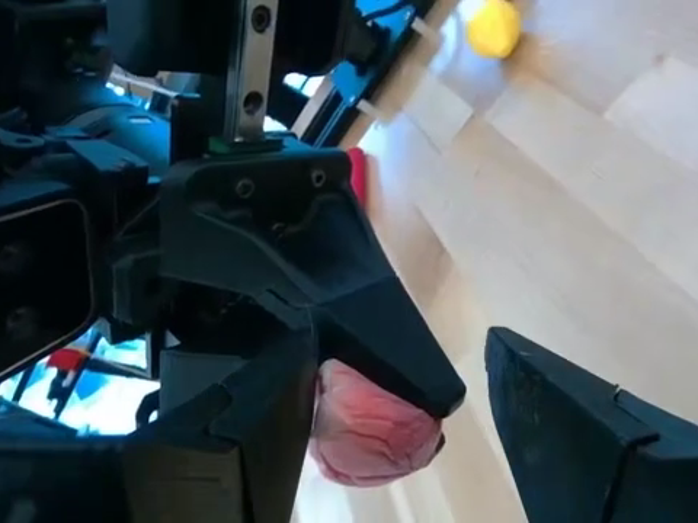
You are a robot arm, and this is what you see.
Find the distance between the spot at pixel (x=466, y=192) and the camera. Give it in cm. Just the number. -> 38.6
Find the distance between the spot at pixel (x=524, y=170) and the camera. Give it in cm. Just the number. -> 34.3
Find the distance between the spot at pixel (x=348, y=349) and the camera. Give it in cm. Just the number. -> 11.2
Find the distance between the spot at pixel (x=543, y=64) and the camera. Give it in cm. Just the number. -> 36.3
